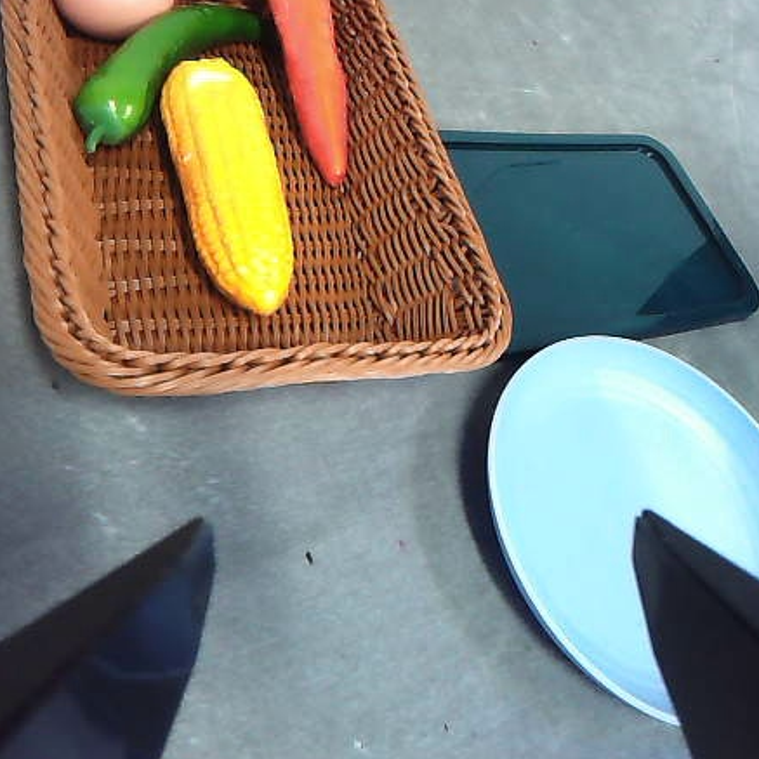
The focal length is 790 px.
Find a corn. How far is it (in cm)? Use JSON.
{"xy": [223, 150], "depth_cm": 35.3}
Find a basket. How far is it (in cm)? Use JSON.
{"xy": [396, 294], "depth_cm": 39.7}
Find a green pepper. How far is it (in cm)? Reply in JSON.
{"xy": [113, 103], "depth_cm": 36.0}
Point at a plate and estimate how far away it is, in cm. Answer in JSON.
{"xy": [608, 431], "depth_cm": 43.3}
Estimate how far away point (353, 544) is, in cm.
34.1
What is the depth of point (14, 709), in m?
0.074
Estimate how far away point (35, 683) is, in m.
0.077
